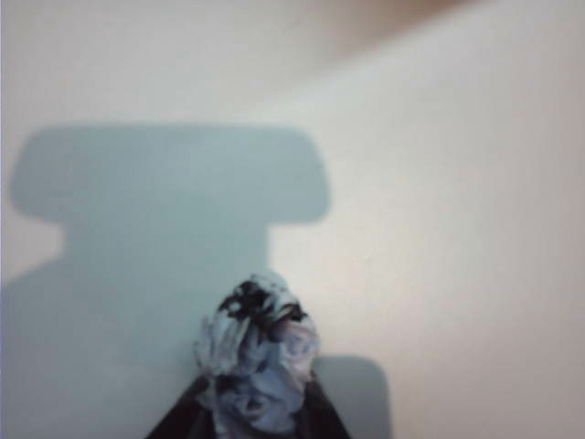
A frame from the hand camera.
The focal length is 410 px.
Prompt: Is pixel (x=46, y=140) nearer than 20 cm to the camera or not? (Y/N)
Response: Y

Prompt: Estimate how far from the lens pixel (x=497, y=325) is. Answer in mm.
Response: Roughly 114 mm.

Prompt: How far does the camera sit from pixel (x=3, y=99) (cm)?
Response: That's 11.5 cm.

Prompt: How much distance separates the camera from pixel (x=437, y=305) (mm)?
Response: It's roughly 114 mm from the lens.

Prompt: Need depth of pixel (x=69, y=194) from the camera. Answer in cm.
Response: It's about 11.4 cm away.

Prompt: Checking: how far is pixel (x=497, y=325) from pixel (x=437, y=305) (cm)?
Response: It comes to 1.7 cm.

